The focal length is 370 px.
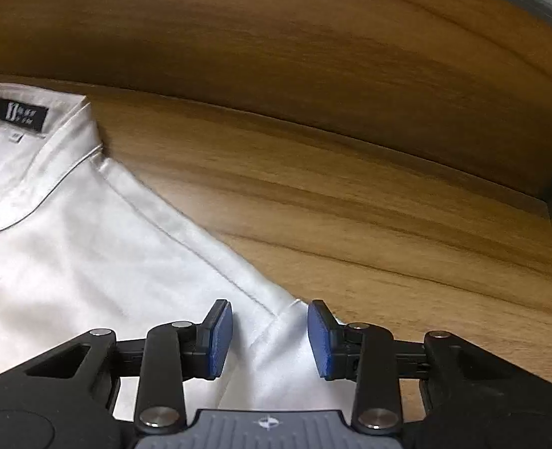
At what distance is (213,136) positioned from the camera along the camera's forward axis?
0.708 feet

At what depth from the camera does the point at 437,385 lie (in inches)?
2.81

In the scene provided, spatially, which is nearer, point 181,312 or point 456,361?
point 456,361

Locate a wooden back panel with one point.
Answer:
(280, 33)

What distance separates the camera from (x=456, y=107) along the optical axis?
0.644 ft

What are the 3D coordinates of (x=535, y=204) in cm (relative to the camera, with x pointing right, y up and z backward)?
(18.8, 1.4, -22.3)

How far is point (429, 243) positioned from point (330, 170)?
0.07m

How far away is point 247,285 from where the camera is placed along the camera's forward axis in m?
0.17

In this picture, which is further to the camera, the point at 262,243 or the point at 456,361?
the point at 262,243

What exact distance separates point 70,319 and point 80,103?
0.13m

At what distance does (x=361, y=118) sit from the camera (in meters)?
0.22

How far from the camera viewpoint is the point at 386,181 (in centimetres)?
21.3

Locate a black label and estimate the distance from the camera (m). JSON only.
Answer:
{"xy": [22, 115], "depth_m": 0.204}

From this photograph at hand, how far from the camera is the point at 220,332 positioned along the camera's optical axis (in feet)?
0.35

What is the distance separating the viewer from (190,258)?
0.17 meters

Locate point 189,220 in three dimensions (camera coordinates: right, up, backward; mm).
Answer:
(-43, 2, -181)

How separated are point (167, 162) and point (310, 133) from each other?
0.290ft

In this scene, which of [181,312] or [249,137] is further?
[249,137]

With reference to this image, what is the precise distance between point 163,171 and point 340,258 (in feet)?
0.35
